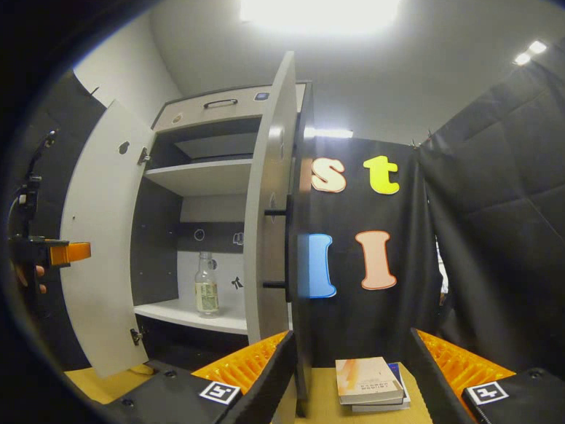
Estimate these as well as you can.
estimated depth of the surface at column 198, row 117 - 27.4 inches
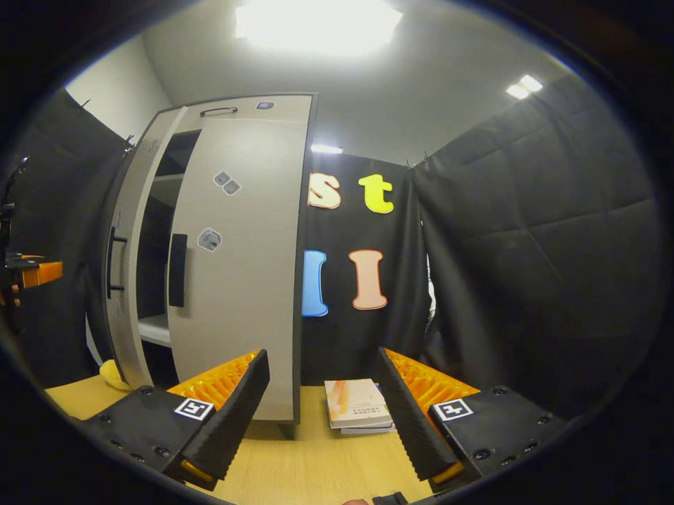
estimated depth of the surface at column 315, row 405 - 25.1 inches
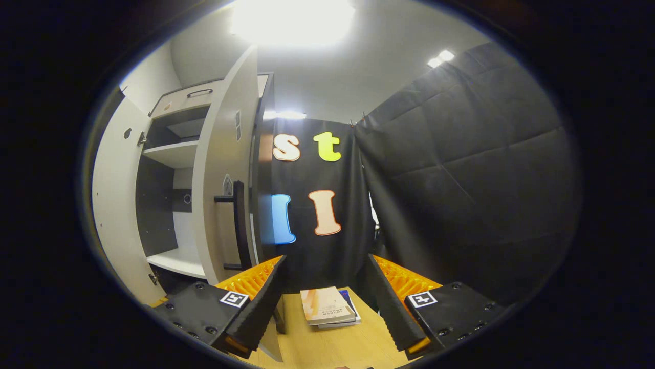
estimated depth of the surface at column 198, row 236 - 4.9 inches
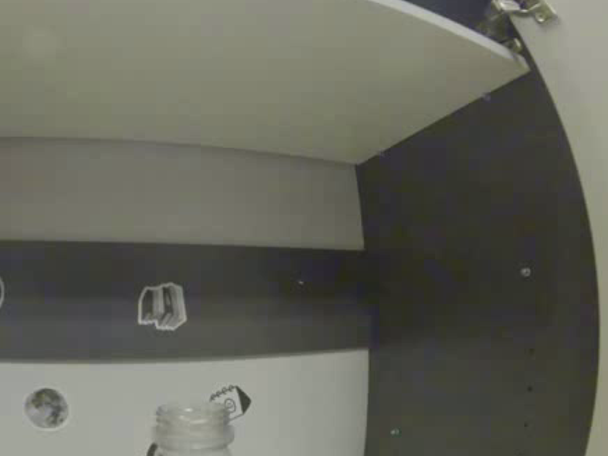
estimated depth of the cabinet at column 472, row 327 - 14.6 inches
